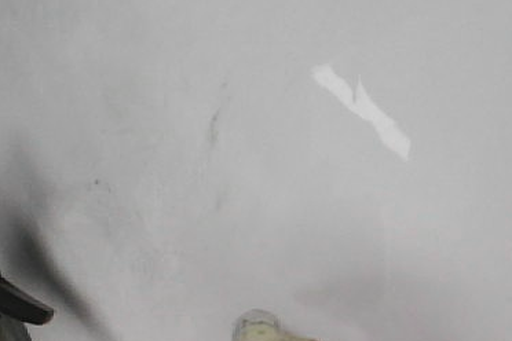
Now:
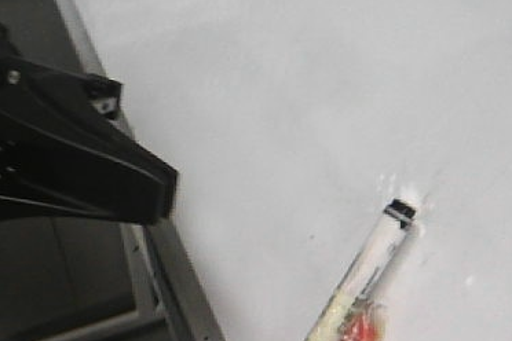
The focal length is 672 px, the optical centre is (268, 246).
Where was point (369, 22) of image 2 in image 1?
out of view
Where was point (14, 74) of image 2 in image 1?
moved
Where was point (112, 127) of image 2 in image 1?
moved
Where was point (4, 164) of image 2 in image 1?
moved
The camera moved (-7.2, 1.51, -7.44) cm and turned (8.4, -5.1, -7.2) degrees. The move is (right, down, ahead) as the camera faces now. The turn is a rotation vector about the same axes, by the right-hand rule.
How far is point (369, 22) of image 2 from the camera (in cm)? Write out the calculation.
Match in image 1: out of view, so can't triangulate
Estimated depth ≈ 41.0 cm
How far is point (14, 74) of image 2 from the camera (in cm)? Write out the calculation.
Match in image 1: it moved, so can't triangulate
Estimated depth ≈ 25.1 cm
